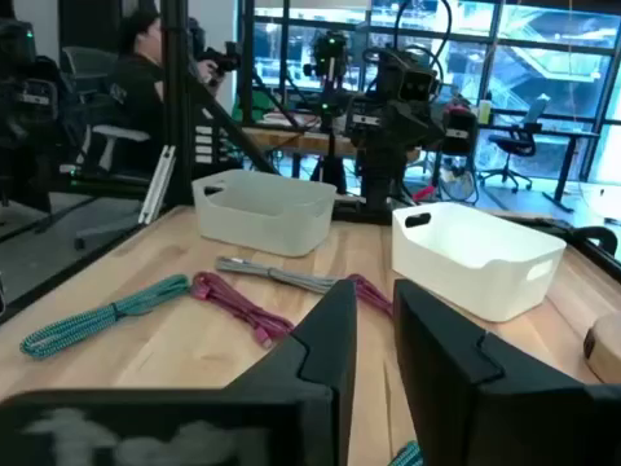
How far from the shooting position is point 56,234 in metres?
2.585

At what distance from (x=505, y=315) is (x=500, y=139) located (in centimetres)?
437.5

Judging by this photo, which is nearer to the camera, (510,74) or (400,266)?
(400,266)

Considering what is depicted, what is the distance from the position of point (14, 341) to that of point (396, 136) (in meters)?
0.469

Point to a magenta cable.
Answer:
(242, 304)

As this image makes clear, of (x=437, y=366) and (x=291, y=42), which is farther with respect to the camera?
(x=291, y=42)

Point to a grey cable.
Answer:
(276,273)

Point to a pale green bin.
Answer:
[265, 211]

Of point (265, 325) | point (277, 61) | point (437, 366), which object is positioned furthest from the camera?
point (277, 61)

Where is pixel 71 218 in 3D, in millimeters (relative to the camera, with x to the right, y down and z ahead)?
(-1565, -98, 2890)

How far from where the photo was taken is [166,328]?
423mm

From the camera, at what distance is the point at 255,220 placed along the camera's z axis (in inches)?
22.83

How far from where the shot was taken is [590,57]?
3.928m

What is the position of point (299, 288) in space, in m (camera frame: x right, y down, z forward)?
(-0.012, 0.067, 0.517)

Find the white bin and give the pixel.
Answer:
(488,259)

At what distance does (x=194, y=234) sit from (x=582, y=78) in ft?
15.408

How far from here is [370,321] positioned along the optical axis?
1.491 ft

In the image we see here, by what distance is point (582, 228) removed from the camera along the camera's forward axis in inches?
27.91

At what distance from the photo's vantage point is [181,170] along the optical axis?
30.10 inches

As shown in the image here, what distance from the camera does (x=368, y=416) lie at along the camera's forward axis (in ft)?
1.065

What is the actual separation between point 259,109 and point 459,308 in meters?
1.875

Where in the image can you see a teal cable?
(106, 317)
